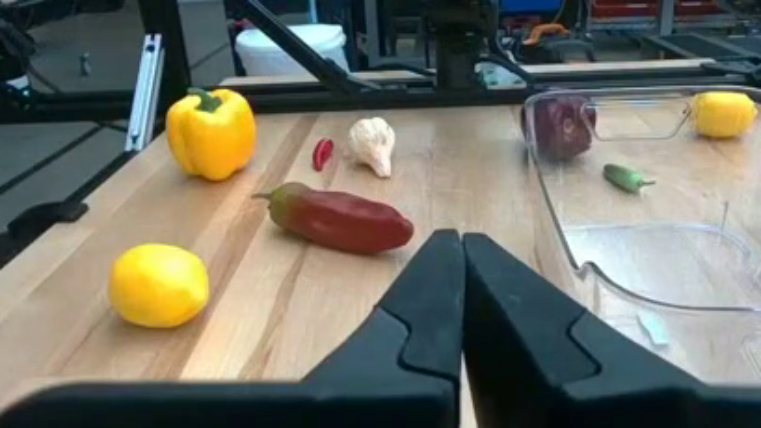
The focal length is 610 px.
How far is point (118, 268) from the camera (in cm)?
36.6
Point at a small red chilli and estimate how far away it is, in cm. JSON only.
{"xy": [324, 147], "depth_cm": 62.4}
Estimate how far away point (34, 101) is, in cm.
79.9
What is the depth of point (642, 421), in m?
0.044
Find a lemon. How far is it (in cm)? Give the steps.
Location: (159, 289)
Edges: (110, 285), (207, 285)
Size in pixels = 207 - 110 = 97 px
Actual size ~ 5.6 cm
Depth = focal length * actual size / size in pixels = 610 * 5.6 / 97 = 35.2 cm
